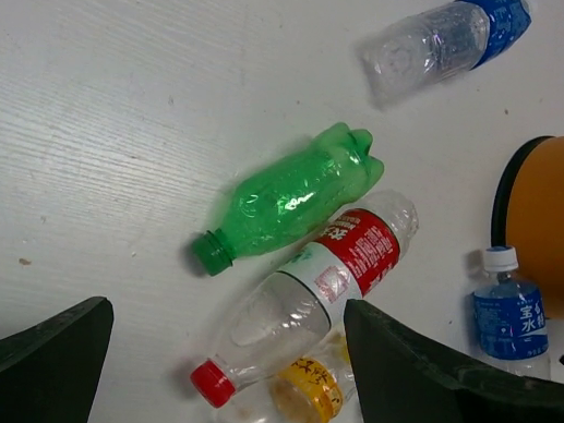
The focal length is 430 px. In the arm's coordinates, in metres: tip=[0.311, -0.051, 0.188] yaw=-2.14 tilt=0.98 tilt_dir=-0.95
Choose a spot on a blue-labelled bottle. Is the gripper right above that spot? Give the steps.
Blue-labelled bottle: pixel (507, 305)
Going straight down, the gripper lands at: (114, 282)
Error right in the picture ≈ 0.388 m
Error up in the picture ≈ -0.031 m
Picture right, in the arm's axes = (cos(yaw), sin(yaw)) = (cos(-2.14), sin(-2.14)) = (-0.539, -0.842)
Picture up, in the arm's axes = (-sin(yaw), cos(yaw)) = (0.842, -0.539)
Move = error right × picture right + error up × picture up = 0.388 × (-0.539, -0.842) + (-0.031) × (0.842, -0.539) = (-0.235, -0.310) m
Goal = tip + move = (0.311, -0.051) + (-0.235, -0.310) = (0.076, -0.361) m
Distance to move = √((-0.235)² + (-0.310)²) = 0.389 m
Lined up (within 0.02 m)? 0.389 ≥ 0.02, so no
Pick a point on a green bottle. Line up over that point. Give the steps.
Green bottle: pixel (283, 202)
Going straight down, the gripper lands at: (114, 282)
Error right in the picture ≈ 0.108 m
Error up in the picture ≈ 0.059 m
Picture right, in the arm's axes = (cos(yaw), sin(yaw)) = (cos(-2.14), sin(-2.14)) = (-0.539, -0.842)
Picture up, in the arm's axes = (-sin(yaw), cos(yaw)) = (0.842, -0.539)
Move = error right × picture right + error up × picture up = 0.108 × (-0.539, -0.842) + 0.059 × (0.842, -0.539) = (-0.009, -0.123) m
Goal = tip + move = (0.311, -0.051) + (-0.009, -0.123) = (0.302, -0.174) m
Distance to move = √((-0.009)² + (-0.123)²) = 0.123 m
Lined up to begin with (within 0.02 m)? 0.123 ≥ 0.02, so no
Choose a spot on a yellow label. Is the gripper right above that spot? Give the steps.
Yellow label: pixel (304, 381)
Going straight down, the gripper lands at: (114, 282)
Error right in the picture ≈ 0.134 m
Error up in the picture ≈ -0.076 m
Picture right, in the arm's axes = (cos(yaw), sin(yaw)) = (cos(-2.14), sin(-2.14)) = (-0.539, -0.842)
Picture up, in the arm's axes = (-sin(yaw), cos(yaw)) = (0.842, -0.539)
Move = error right × picture right + error up × picture up = 0.134 × (-0.539, -0.842) + (-0.076) × (0.842, -0.539) = (-0.136, -0.072) m
Goal = tip + move = (0.311, -0.051) + (-0.136, -0.072) = (0.175, -0.123) m
Distance to move = √((-0.136)² + (-0.072)²) = 0.154 m
Lined up (within 0.02 m)? 0.154 ≥ 0.02, so no
